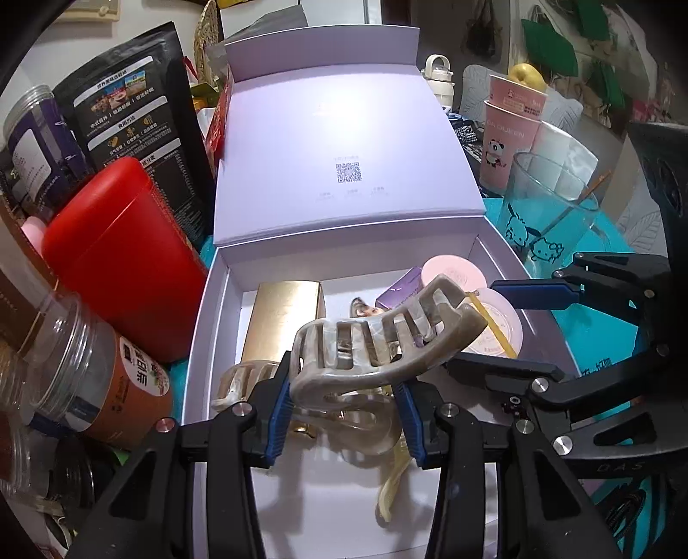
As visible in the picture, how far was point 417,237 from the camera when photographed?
203 millimetres

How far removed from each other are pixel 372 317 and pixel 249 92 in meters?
0.276

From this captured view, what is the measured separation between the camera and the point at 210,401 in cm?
13.6

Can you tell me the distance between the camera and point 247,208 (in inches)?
7.43

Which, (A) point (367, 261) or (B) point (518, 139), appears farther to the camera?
(B) point (518, 139)

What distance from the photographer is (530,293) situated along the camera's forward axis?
0.125 meters

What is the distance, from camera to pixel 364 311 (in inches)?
7.34

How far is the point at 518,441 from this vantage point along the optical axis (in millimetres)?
56

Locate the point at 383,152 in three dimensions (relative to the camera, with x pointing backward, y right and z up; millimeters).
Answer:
(-198, 35, 116)

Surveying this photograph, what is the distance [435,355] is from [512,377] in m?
0.041

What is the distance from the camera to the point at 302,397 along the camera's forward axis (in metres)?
0.090

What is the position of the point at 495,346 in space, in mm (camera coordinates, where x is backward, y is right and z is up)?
(-118, 79, -29)

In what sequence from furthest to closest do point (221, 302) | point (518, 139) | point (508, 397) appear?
point (518, 139) → point (221, 302) → point (508, 397)

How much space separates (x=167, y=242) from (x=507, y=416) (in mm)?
262

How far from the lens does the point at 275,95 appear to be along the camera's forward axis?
21.3 centimetres

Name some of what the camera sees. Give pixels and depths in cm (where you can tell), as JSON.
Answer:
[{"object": "open lilac box", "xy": [202, 327], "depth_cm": 14.7}, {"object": "gold carton", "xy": [284, 318], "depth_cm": 15.9}, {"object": "red canister", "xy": [112, 254]}]

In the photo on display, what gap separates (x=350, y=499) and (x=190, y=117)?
33.6 cm
